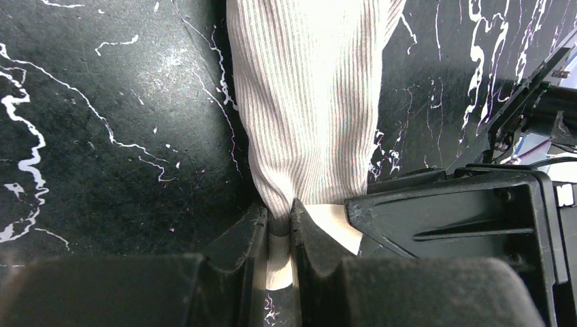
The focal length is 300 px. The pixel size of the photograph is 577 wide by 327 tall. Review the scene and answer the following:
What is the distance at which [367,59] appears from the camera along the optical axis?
0.420 ft

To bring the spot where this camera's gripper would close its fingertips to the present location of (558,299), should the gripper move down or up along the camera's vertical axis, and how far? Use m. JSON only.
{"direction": "down", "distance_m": 0.044}

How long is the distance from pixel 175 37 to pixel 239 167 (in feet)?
0.195

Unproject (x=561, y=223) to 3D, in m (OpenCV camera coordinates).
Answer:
(0.124, 0.026, 0.130)

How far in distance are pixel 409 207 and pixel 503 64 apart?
244 millimetres

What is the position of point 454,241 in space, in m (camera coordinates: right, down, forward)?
(0.083, 0.036, 0.141)

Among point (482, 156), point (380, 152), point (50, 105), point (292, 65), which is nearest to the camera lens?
point (50, 105)

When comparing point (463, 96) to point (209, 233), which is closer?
point (209, 233)

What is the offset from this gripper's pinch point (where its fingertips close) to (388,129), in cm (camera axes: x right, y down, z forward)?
(7.4, -4.3, 5.1)

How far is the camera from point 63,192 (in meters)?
0.095

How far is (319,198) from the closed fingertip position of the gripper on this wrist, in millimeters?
22

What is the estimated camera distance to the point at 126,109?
97 mm

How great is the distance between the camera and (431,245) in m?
0.144

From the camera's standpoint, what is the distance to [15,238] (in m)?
0.091

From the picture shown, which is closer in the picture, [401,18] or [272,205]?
[272,205]

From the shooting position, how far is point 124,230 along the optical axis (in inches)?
4.42

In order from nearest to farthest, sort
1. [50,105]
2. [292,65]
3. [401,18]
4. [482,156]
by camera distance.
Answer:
[50,105]
[292,65]
[401,18]
[482,156]

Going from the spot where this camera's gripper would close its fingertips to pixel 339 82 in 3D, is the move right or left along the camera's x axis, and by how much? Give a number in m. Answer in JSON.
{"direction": "right", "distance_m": 0.027}

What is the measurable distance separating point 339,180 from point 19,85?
0.417 feet

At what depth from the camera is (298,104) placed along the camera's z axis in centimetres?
11.6

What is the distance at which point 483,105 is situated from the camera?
11.56 inches

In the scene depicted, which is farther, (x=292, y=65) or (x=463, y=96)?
(x=463, y=96)

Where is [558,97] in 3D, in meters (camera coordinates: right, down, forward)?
(0.333, -0.083, 0.351)

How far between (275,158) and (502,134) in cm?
35.4

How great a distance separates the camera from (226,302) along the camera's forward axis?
0.043m

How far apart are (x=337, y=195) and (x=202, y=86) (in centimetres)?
8.7

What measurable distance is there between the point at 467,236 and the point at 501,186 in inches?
1.08
